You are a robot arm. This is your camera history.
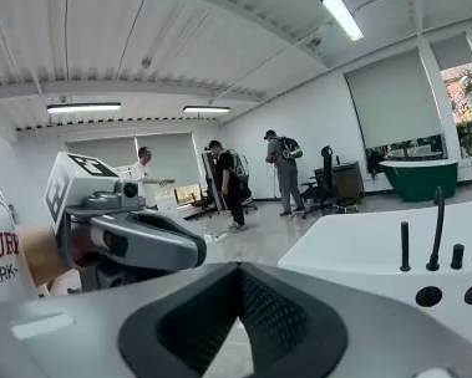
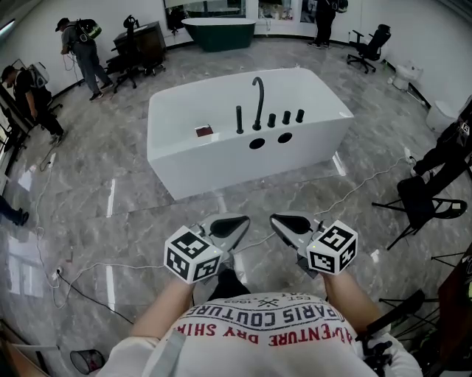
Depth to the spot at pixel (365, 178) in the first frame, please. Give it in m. 3.24 metres
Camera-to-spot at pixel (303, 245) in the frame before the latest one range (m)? 1.08 metres
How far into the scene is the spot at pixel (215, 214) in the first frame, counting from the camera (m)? 5.06 metres
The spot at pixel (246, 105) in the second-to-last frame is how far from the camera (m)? 4.71 metres
